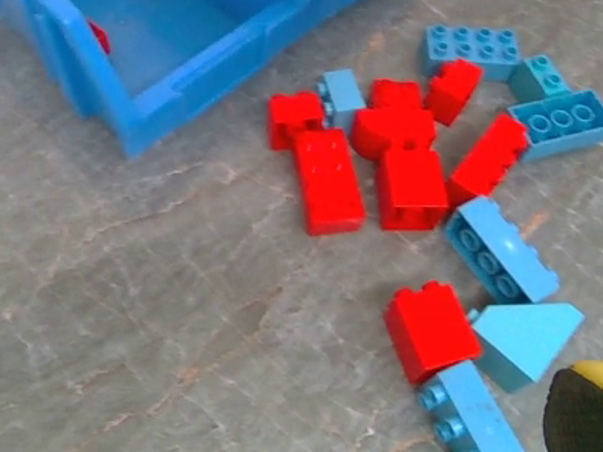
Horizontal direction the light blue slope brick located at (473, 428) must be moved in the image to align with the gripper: left.
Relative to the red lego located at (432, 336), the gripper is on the left.
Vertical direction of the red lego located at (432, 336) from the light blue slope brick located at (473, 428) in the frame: up
